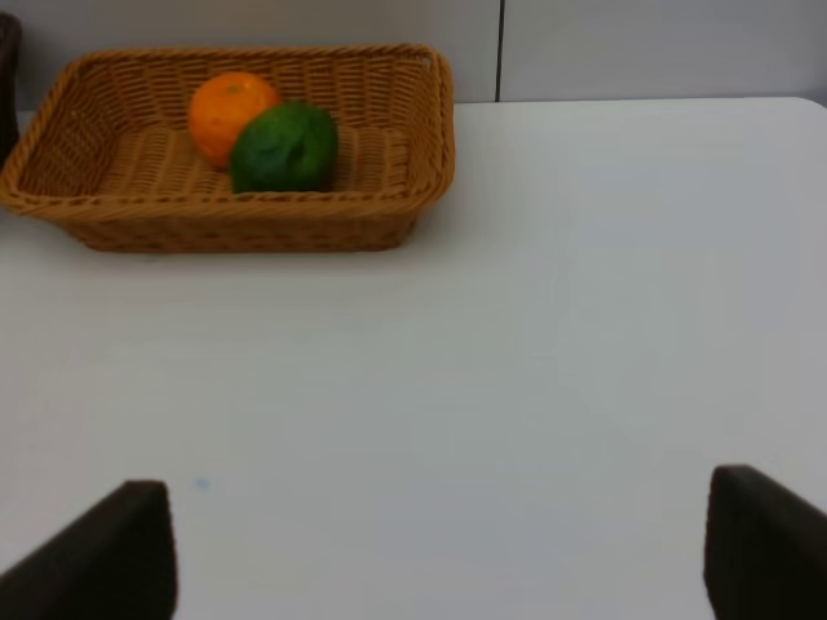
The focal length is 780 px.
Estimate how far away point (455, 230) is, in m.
0.57
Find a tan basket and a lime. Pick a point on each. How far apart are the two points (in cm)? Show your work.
Tan basket: at (388, 220), depth: about 51.2 cm
Lime: at (286, 145), depth: about 52.3 cm
Difference across the image: about 8.5 cm
Depth difference = 52.3 - 51.2 = 1.1 cm
Total distance = sqrt(difference across the image^2 + depth difference^2) = sqrt(8.5^2 + 1.1^2) = 8.6 cm
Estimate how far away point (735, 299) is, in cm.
51.1
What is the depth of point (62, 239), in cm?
57.2
